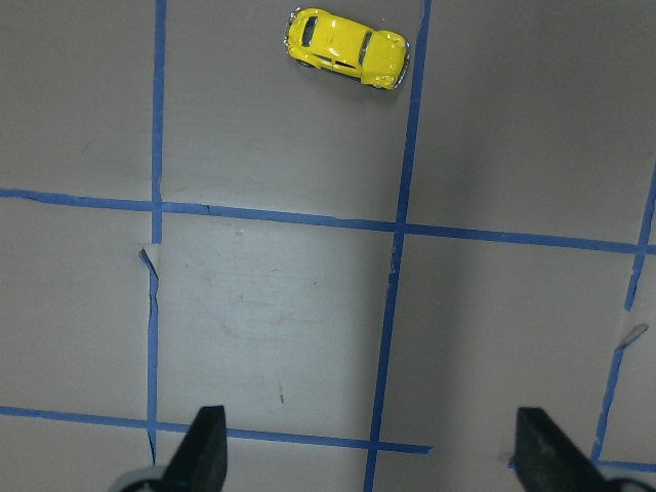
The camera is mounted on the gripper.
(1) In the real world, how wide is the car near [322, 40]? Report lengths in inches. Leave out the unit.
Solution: 1.8
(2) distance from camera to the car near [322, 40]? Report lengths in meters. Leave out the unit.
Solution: 0.411
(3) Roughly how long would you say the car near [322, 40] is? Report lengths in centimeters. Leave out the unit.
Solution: 11.4
